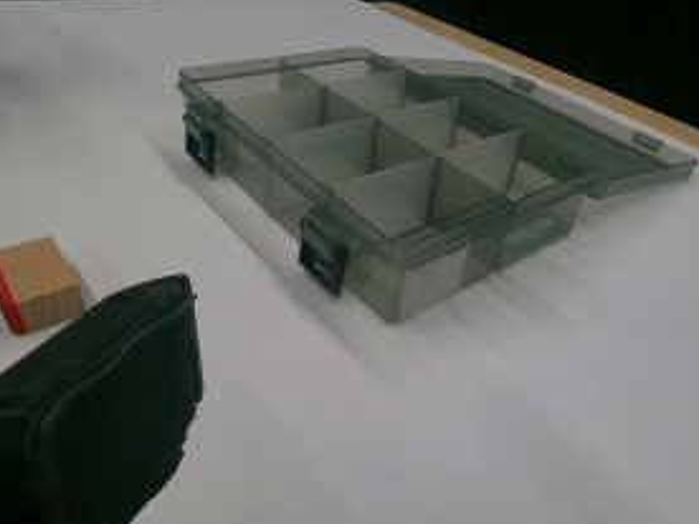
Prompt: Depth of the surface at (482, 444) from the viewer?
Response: Depth: 7.2 inches.

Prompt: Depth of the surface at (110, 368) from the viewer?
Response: Depth: 2.6 inches.

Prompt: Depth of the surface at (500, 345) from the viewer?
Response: Depth: 8.7 inches.

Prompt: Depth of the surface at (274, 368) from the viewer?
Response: Depth: 8.1 inches.

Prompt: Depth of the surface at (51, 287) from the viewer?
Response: Depth: 8.3 inches.

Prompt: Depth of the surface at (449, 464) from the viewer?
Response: Depth: 6.9 inches.

